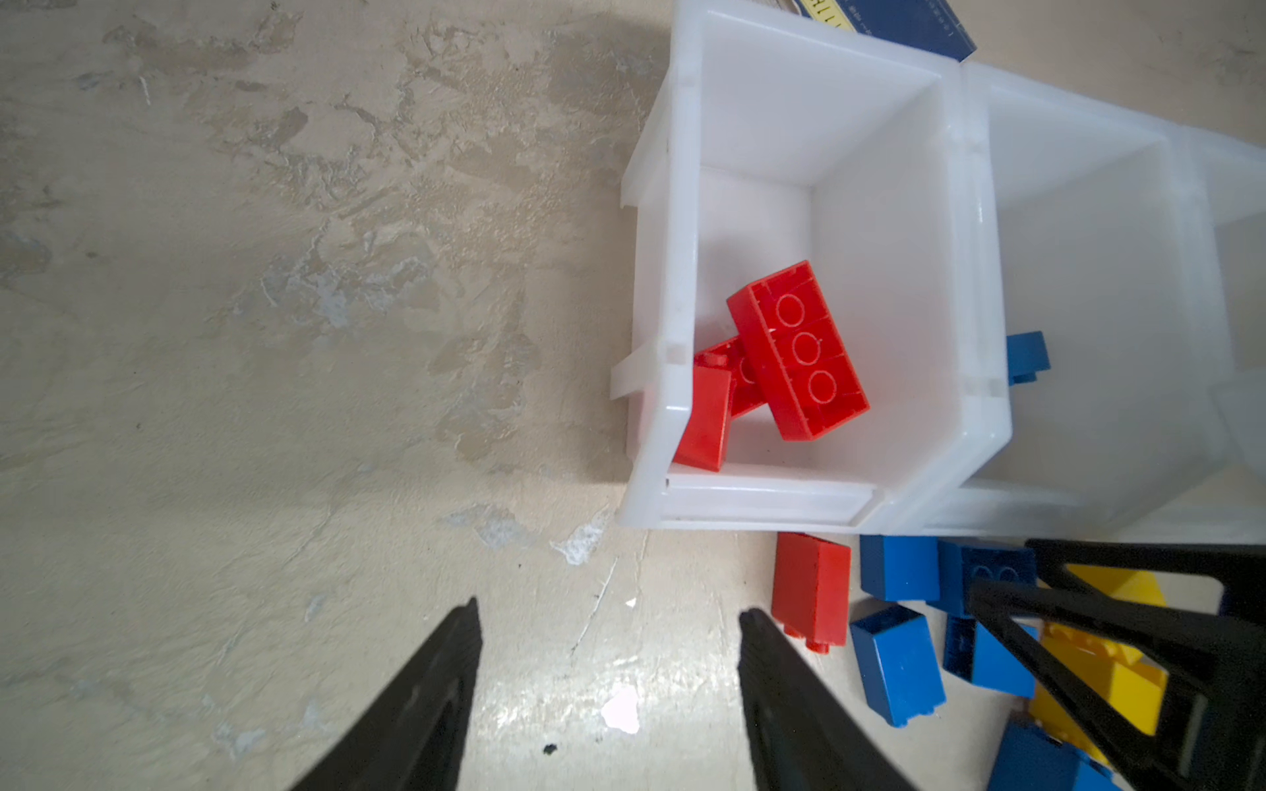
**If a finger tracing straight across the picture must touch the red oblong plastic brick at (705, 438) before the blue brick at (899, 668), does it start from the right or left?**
left

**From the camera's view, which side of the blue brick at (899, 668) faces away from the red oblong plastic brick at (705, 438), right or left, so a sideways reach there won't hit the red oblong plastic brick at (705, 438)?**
right

